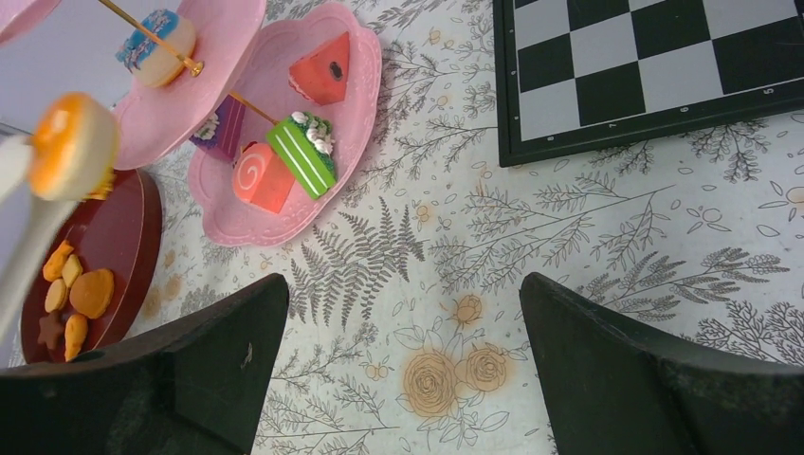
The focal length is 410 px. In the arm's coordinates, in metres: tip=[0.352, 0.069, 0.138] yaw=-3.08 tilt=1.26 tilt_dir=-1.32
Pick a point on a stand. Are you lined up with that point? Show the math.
Stand: at (351, 104)
Spot straight below the gripper: (514, 320)
Gap right in the image ≈ -0.133 m
Gap up in the image ≈ 0.205 m
Image right, in the arm's axes = (cos(yaw), sin(yaw)) = (cos(-3.08), sin(-3.08)) = (-0.998, -0.062)
Image up, in the arm's axes = (-sin(yaw), cos(yaw)) = (0.062, -0.998)
Move = gap right × image right + gap up × image up = -0.133 × (-0.998, -0.062) + 0.205 × (0.062, -0.998) = (0.145, -0.196) m
Goal = tip + move = (0.352, 0.069) + (0.145, -0.196) = (0.497, -0.127) m
Length of the move = √(0.145² + (-0.196)²) = 0.244 m
Lined up (within 0.02 m)? 0.244 ≥ 0.02, so no
